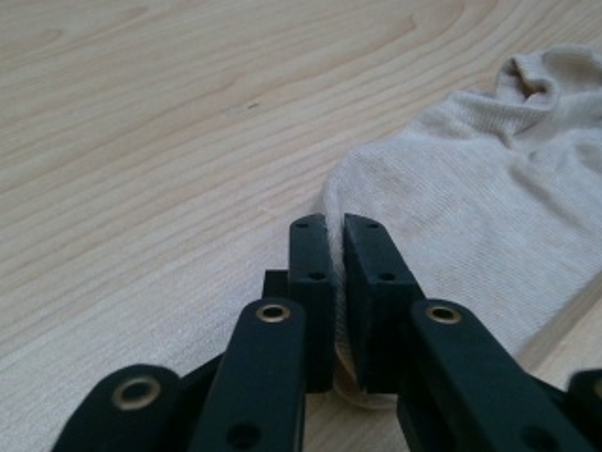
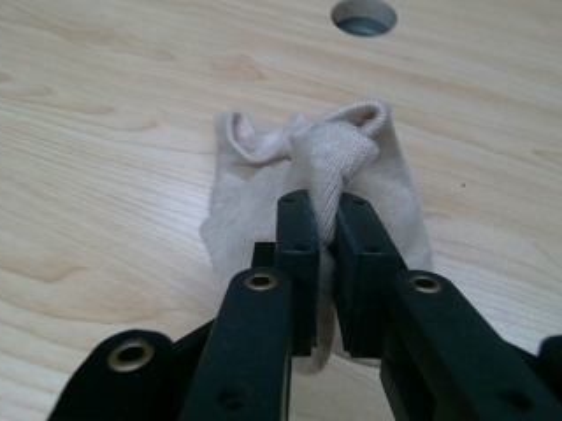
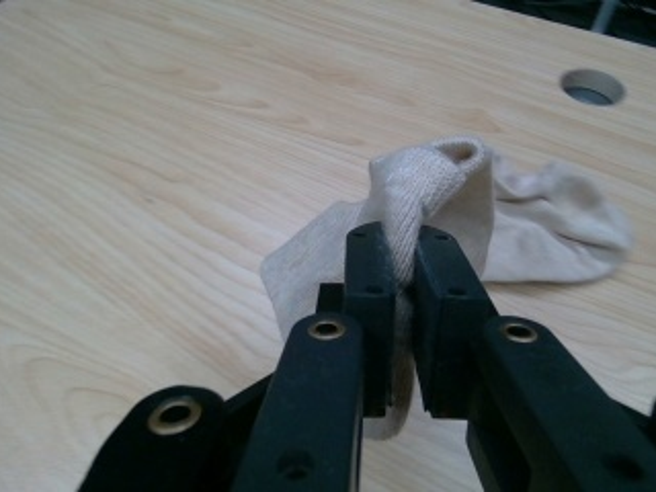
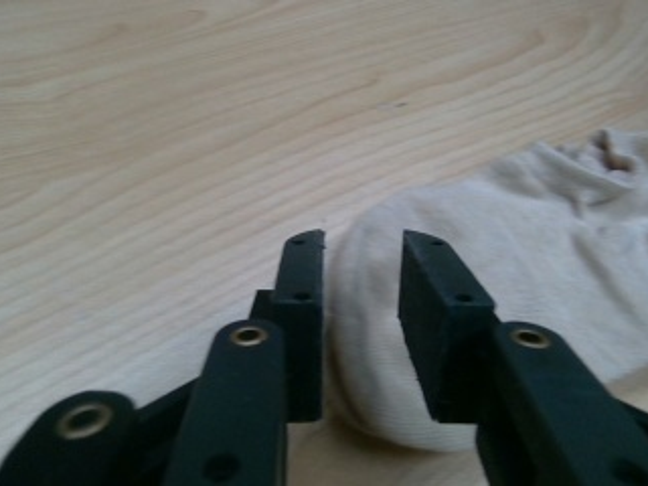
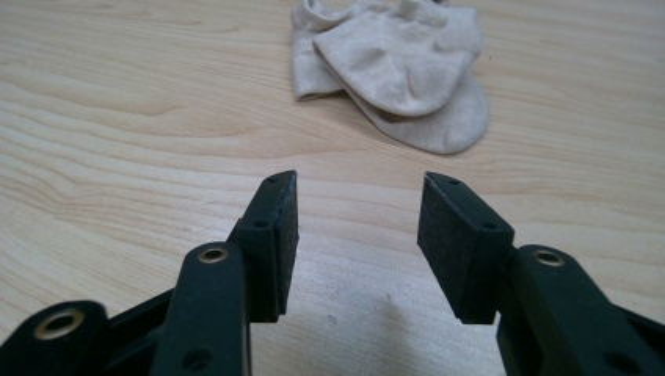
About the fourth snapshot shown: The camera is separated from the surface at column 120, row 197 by 6.1 inches.
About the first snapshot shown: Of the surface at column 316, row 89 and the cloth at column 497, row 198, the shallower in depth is the cloth at column 497, row 198.
